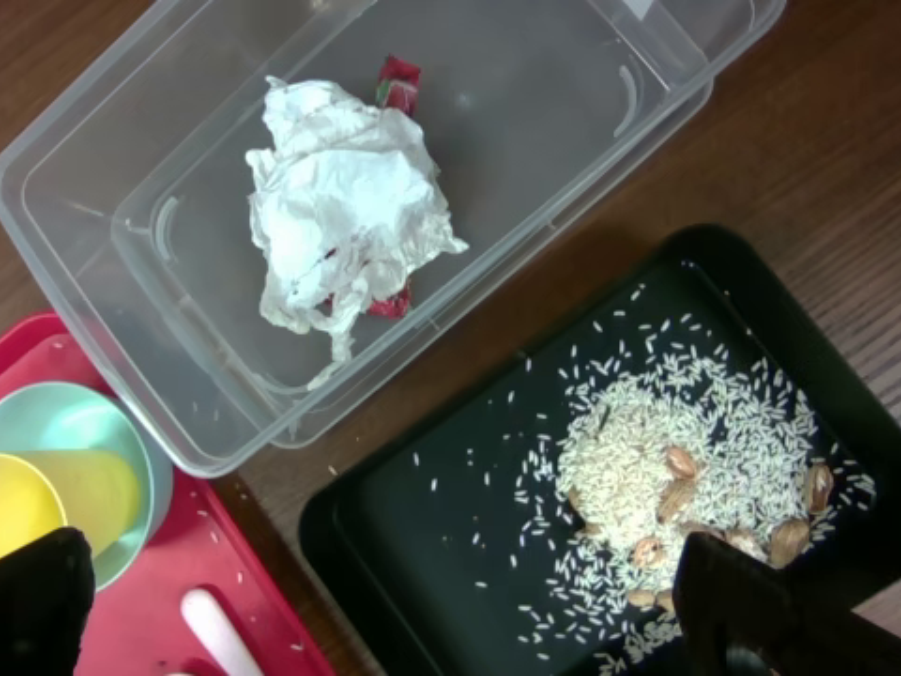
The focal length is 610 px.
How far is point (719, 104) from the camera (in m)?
0.333
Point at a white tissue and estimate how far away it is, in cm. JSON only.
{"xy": [348, 199], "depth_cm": 31.2}
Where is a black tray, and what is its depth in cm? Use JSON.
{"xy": [398, 564], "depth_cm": 34.9}
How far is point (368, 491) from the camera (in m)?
0.353
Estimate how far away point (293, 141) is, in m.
0.312
